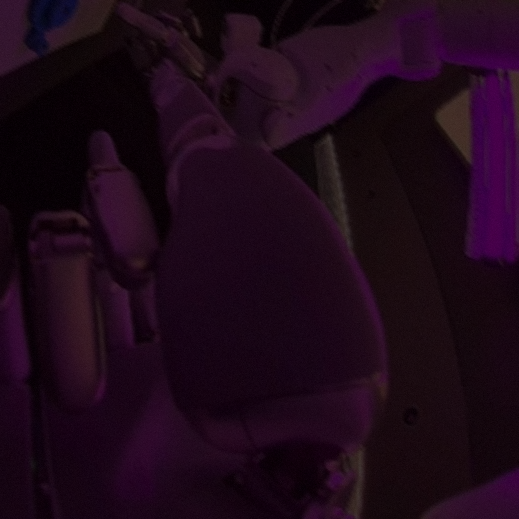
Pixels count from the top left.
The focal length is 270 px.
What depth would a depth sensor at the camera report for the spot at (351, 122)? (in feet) Approximately 9.4 ft.
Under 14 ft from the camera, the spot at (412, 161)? Yes.
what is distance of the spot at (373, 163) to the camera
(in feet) Approximately 7.8 ft.
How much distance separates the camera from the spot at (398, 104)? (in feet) Approximately 8.2 ft.
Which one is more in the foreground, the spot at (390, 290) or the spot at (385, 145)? The spot at (390, 290).
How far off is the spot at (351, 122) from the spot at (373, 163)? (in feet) Approximately 2.3 ft.
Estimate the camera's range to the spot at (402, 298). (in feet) Approximately 5.6 ft.
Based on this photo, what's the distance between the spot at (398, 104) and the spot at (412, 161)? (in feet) Approximately 2.5 ft.
